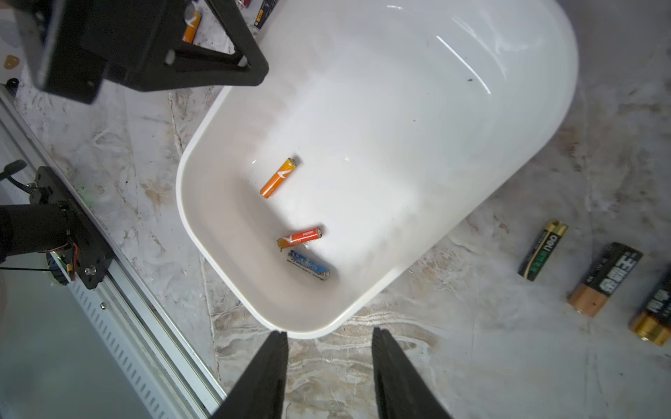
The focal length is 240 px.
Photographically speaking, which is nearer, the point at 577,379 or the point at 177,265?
the point at 577,379

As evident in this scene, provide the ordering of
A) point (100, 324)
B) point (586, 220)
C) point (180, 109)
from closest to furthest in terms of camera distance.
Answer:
point (586, 220) → point (180, 109) → point (100, 324)

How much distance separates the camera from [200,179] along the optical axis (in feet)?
0.644

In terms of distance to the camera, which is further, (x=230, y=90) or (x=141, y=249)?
(x=141, y=249)

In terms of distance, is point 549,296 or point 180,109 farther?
point 180,109

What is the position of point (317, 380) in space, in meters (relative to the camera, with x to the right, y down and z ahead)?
(-0.013, 0.162, 0.237)

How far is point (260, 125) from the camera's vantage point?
212 mm

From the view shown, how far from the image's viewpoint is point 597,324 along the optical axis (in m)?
0.165

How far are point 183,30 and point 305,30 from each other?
0.110 m

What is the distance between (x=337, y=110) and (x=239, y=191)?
0.117 meters

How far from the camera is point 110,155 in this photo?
32.9 cm

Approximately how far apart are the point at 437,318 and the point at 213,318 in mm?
246

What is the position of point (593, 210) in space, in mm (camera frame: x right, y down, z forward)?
(182, 1, 163)

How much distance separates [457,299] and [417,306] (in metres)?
0.032

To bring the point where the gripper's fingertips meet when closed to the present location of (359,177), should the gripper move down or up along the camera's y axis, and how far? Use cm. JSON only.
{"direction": "up", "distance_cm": 7.6}

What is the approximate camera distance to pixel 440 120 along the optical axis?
0.187 m

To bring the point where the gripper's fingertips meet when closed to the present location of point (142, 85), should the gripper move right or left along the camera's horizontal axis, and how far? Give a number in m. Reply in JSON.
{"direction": "left", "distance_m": 0.084}

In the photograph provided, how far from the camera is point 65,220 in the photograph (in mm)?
345

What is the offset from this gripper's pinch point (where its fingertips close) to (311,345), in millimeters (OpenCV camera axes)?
(-20, 79, 143)

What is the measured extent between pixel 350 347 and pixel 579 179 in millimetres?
220

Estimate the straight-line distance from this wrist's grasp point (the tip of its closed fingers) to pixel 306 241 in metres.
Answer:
0.134

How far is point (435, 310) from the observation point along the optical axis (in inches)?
7.82

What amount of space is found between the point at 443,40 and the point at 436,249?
0.503 ft

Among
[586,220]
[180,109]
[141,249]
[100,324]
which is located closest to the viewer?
[586,220]

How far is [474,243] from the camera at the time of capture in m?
0.187

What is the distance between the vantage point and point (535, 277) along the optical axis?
0.168 meters

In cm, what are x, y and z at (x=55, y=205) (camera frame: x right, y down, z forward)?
(-40.9, -0.4, 34.9)
